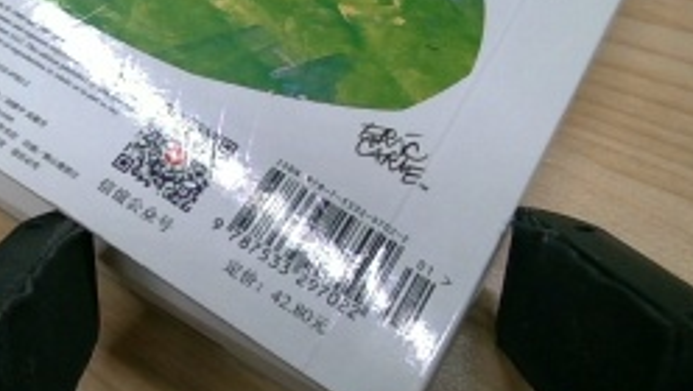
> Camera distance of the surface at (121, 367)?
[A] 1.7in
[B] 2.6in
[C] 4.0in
C
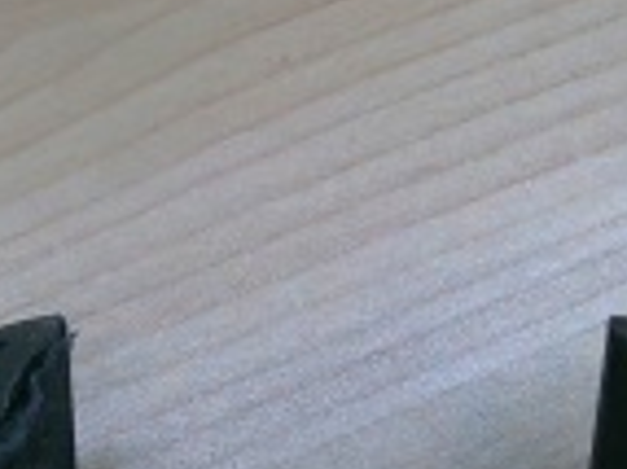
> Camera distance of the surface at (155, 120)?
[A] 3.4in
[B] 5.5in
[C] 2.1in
B
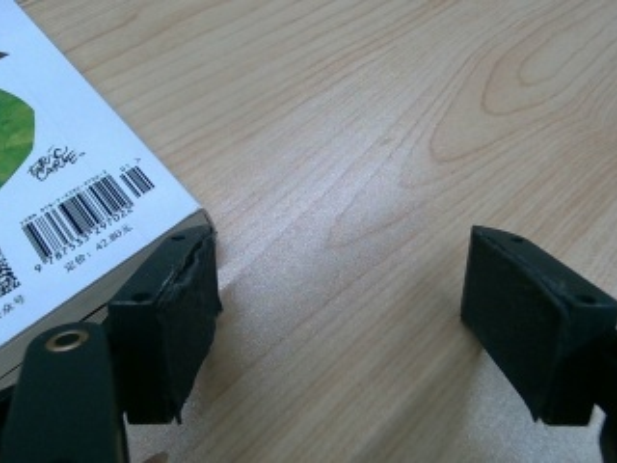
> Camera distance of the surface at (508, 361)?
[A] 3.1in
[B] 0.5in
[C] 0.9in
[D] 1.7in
A
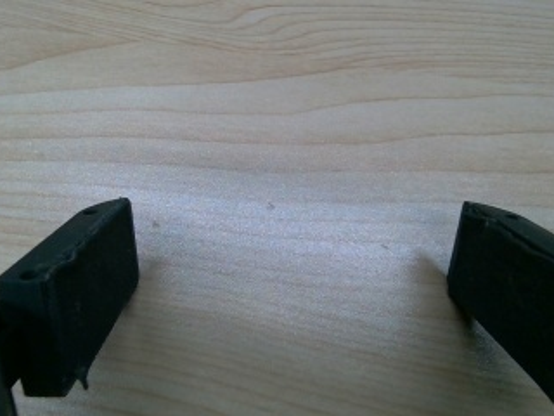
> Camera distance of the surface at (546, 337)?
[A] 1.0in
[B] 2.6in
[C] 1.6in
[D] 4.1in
B
